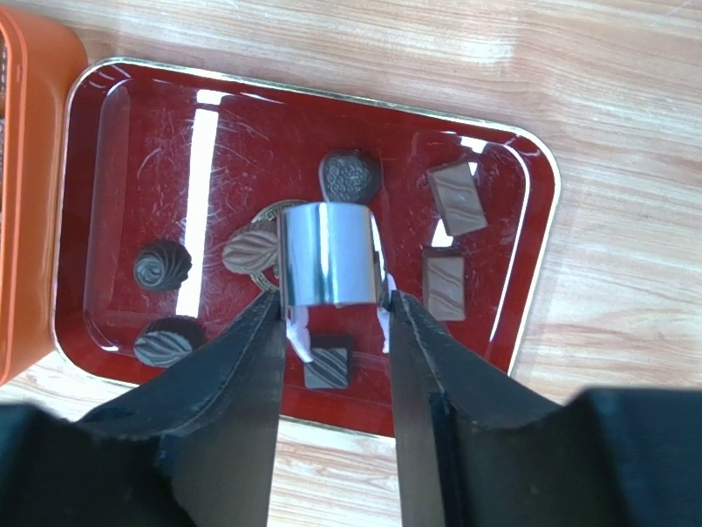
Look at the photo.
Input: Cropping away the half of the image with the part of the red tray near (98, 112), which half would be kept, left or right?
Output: Right
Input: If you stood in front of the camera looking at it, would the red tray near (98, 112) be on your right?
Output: Yes
